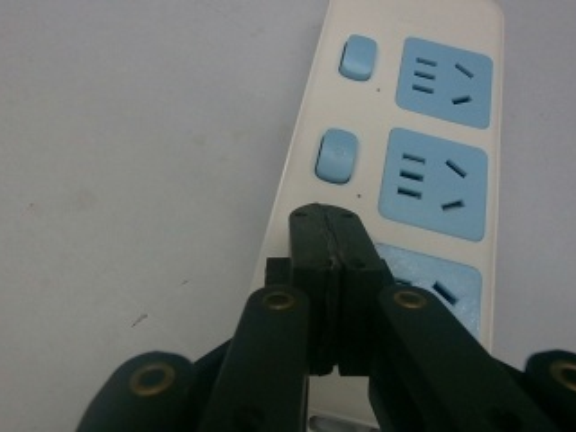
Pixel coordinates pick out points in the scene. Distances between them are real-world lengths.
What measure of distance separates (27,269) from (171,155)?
6.4 centimetres

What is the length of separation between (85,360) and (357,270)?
3.96 inches

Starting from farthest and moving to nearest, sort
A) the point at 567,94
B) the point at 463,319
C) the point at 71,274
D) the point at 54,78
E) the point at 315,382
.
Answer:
the point at 567,94 → the point at 54,78 → the point at 71,274 → the point at 463,319 → the point at 315,382

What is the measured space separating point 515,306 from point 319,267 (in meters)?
0.107

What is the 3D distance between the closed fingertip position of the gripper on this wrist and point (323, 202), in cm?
1.4

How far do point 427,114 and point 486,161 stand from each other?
0.025 meters

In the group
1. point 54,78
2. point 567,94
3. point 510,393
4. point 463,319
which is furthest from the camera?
point 567,94

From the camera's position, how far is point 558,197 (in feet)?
0.538

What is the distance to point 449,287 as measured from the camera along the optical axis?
0.375 feet

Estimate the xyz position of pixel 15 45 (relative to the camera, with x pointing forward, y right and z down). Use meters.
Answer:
(0.166, -0.117, -0.073)

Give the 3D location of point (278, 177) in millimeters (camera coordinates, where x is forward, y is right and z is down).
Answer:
(155, -4, -15)

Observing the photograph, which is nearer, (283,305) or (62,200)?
(283,305)

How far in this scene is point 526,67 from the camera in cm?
18.8

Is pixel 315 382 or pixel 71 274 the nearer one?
pixel 315 382

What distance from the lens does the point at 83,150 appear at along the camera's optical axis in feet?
0.497

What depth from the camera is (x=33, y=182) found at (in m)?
0.145

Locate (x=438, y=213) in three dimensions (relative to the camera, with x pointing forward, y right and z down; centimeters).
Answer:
(12.3, 4.7, -0.1)

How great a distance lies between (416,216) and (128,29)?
14.9cm

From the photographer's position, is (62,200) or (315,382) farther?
(62,200)

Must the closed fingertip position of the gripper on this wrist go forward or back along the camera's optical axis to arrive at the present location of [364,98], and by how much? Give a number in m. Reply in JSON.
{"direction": "forward", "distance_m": 0.024}

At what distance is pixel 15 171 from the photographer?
14.6 cm

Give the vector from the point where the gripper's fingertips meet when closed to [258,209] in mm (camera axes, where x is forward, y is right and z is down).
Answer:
(37, -19, -9)

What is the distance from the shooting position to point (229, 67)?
0.565 feet

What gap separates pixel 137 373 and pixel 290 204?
7.2cm

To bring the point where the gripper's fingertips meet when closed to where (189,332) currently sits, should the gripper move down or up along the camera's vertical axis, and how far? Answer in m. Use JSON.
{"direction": "down", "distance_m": 0.033}

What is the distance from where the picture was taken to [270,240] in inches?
3.75

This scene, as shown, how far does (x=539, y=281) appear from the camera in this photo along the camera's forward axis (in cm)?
14.9
